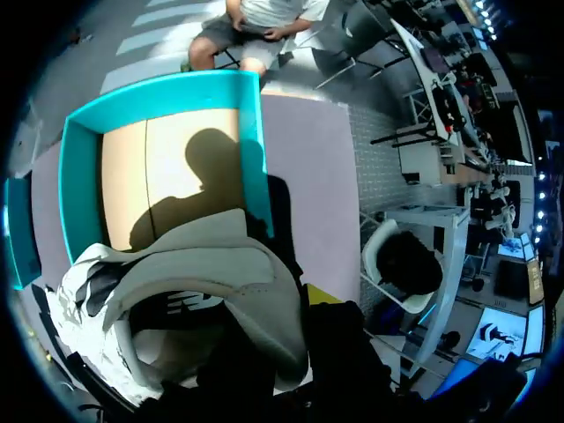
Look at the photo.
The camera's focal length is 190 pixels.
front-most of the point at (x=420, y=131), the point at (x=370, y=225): the point at (x=420, y=131)
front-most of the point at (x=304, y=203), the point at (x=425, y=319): the point at (x=304, y=203)
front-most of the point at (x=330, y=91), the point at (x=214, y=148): the point at (x=214, y=148)
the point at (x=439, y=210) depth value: 133 centimeters
